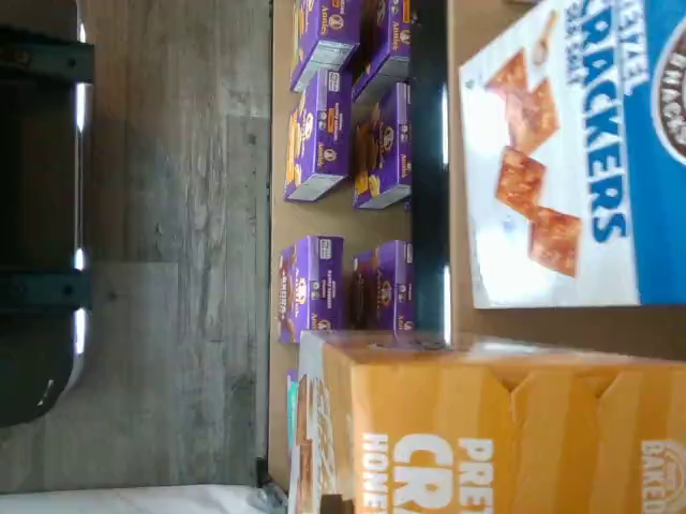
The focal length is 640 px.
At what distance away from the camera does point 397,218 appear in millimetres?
1058

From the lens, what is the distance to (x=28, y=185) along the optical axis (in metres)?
0.670

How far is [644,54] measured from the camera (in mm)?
239

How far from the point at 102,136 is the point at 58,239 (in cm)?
38.8

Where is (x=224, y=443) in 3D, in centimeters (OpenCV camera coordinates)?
(-20.1, 27.6, 102.1)

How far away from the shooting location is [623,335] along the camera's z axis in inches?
15.59

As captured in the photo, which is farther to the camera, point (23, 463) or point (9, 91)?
point (23, 463)

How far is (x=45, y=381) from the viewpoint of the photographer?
657 mm

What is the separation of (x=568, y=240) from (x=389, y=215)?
0.777 m

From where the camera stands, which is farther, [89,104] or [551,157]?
[89,104]

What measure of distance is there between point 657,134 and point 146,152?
91.6 cm

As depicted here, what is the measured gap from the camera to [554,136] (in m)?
0.290

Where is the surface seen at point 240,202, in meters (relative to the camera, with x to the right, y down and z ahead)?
(-0.183, -0.108, 1.062)

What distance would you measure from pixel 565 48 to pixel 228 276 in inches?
32.44

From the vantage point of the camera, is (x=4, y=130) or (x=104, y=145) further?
(x=104, y=145)

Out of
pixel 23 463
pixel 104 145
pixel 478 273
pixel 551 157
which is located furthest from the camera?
pixel 104 145

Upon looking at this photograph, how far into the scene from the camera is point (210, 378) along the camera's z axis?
3.356 ft

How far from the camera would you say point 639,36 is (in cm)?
24.1

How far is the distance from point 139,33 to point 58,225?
0.496m

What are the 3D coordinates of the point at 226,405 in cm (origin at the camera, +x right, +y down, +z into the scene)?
(-19.9, 21.7, 102.7)

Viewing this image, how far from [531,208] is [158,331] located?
2.651 feet

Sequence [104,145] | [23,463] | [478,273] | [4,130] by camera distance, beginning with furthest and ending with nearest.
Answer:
1. [104,145]
2. [23,463]
3. [4,130]
4. [478,273]

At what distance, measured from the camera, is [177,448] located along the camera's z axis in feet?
3.279
